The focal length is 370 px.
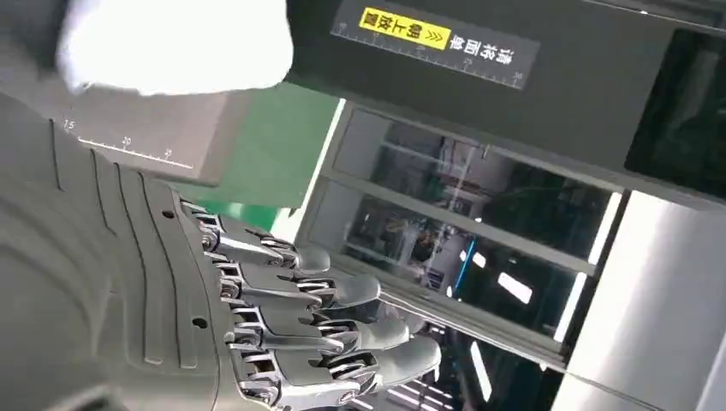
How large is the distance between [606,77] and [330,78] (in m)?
0.26

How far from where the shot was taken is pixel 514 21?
1.143 ft

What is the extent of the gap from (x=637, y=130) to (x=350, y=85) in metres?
0.26

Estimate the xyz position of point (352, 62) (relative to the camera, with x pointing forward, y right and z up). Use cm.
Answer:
(37.8, -1.1, 14.9)

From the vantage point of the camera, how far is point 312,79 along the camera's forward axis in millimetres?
388

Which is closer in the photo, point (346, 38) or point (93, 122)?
point (93, 122)

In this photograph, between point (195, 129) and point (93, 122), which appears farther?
point (195, 129)

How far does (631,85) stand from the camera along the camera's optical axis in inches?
12.68

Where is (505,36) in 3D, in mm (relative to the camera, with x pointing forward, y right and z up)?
(349, 135, 163)

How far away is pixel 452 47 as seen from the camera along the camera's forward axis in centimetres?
35.8

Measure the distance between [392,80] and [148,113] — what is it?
225mm

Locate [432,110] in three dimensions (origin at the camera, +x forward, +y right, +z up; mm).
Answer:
(360, 67, 95)

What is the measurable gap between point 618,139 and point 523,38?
126 mm

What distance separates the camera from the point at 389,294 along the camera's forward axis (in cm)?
254.4

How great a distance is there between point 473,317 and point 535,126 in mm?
2302

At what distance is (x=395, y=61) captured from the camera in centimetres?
36.9

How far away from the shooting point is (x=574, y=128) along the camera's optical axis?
0.33 metres

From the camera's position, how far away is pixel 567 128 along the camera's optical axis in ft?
1.09

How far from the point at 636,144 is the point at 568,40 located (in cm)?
11.1

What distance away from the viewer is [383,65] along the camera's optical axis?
37.1 cm
